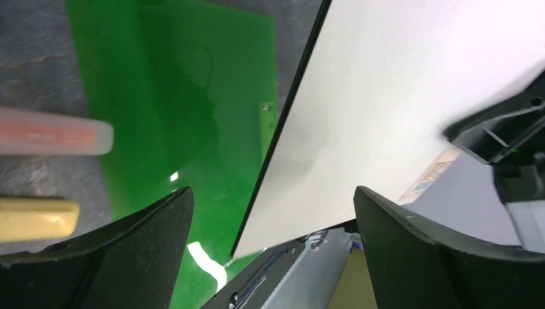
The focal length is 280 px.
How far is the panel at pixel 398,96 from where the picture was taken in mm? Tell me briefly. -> 155 millimeters or so.
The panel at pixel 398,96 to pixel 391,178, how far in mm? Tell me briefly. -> Just about 108 millimeters.
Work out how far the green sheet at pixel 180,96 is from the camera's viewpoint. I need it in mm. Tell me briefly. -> Depth: 256 millimeters.
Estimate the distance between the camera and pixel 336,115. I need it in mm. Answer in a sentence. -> The depth is 141 millimeters.
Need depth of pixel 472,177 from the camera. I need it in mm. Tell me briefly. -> Depth: 718 millimeters.
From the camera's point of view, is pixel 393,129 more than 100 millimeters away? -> Yes.
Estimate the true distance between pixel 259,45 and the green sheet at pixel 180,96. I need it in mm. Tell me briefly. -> 147 millimeters or so.
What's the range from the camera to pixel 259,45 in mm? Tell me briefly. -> Looks like 354 millimeters.
